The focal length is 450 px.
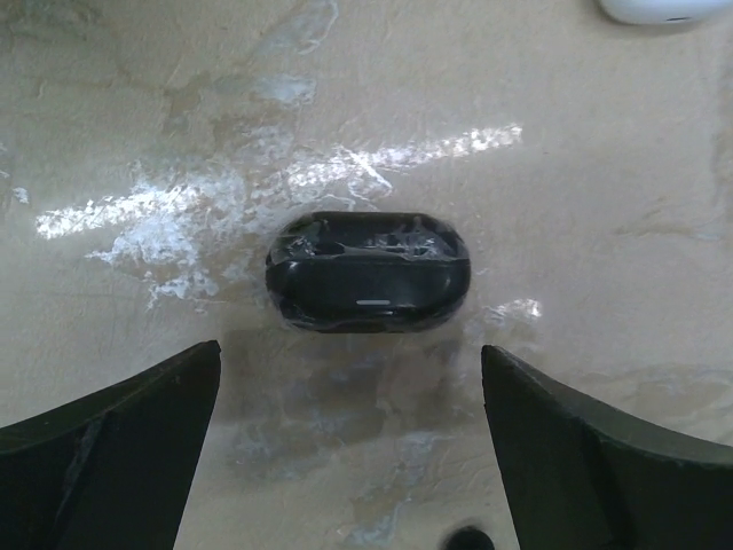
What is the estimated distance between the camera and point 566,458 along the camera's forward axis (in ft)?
0.275

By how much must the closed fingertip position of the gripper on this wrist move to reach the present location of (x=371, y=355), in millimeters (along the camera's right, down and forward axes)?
(7, 4, 17)

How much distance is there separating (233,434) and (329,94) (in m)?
0.126

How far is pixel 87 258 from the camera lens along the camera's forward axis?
0.149 m

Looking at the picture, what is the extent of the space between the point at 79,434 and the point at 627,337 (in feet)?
0.598

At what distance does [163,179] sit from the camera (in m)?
0.149

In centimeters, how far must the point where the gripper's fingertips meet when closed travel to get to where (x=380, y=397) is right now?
3.0

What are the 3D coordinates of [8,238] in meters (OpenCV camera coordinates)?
(-0.120, -0.013, 0.145)

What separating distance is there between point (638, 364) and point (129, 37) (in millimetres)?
220

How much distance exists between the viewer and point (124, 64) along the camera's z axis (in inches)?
5.61

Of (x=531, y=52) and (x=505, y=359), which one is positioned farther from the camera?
(x=531, y=52)

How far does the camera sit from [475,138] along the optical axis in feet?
0.521

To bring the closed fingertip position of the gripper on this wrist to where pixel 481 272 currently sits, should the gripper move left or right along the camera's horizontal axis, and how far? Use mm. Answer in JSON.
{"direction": "right", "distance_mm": 48}

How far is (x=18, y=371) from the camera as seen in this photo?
151 mm

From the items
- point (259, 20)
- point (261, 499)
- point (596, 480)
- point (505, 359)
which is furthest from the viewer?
point (261, 499)

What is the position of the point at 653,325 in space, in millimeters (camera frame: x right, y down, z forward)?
(112, 19, 178)

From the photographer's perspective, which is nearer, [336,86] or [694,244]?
[336,86]

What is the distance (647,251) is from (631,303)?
2.1cm

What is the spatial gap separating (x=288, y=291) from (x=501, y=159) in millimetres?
90

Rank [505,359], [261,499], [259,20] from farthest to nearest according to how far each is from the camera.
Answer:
[261,499], [259,20], [505,359]

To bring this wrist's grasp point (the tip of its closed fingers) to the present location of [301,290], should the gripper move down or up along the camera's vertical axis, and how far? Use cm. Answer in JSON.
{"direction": "up", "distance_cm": 2.1}

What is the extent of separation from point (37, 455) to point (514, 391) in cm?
9.8

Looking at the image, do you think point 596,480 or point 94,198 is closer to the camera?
point 596,480

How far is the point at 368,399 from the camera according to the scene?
6.59 inches

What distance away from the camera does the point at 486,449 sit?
0.176m

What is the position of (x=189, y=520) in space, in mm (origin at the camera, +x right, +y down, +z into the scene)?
(-70, 91, 167)

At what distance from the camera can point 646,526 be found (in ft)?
0.199
